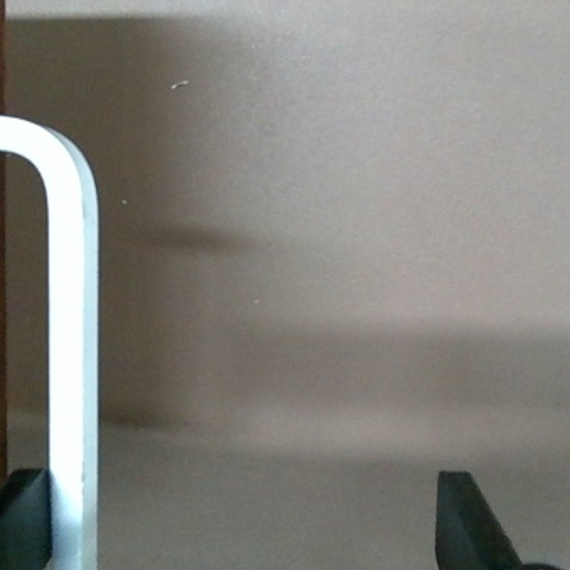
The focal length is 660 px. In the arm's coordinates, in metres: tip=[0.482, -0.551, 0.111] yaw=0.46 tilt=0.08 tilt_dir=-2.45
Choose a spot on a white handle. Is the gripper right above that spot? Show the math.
White handle: at (76, 336)
Spot straight below the gripper: (286, 354)
Gap right in the picture ≈ -0.033 m
Gap up in the picture ≈ 0.045 m
Picture right, in the arm's axes = (cos(yaw), sin(yaw)) = (cos(0.46), sin(0.46)) = (0.896, 0.444)
Picture up, in the arm's axes = (-sin(yaw), cos(yaw)) = (-0.444, 0.896)
Move = gap right * picture right + gap up * picture up = -0.033 * (0.896, 0.444) + 0.045 * (-0.444, 0.896) = (-0.050, 0.026) m
New position = tip + move = (0.482, -0.551) + (-0.050, 0.026) = (0.432, -0.525) m
Length of the move = sqrt((-0.050)^2 + 0.026^2) = 0.056 m
Lined up (within 0.02 m)? 0.056 >= 0.02, so no
